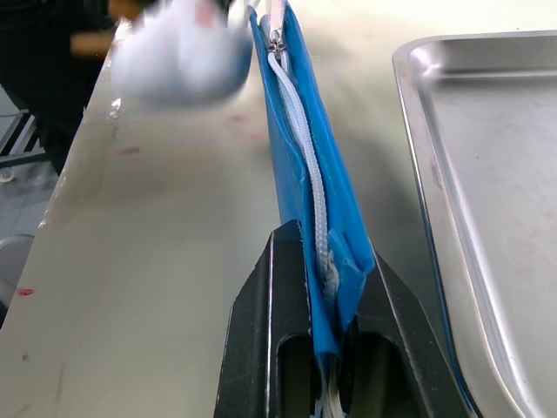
Query: Out of pixel (x=291, y=309) and pixel (x=534, y=111), which is closer in?
A: pixel (x=534, y=111)
B: pixel (x=291, y=309)
Result: B
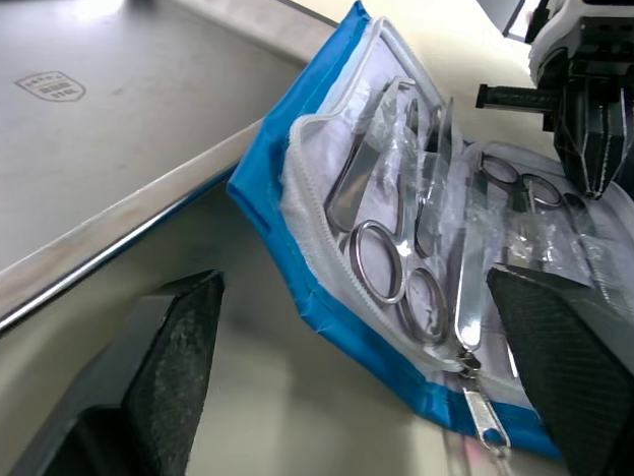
Query: Out of the instruments near (x=399, y=272) and pixel (x=480, y=92), which is closer in?
A: pixel (x=480, y=92)
B: the instruments near (x=399, y=272)
Result: B
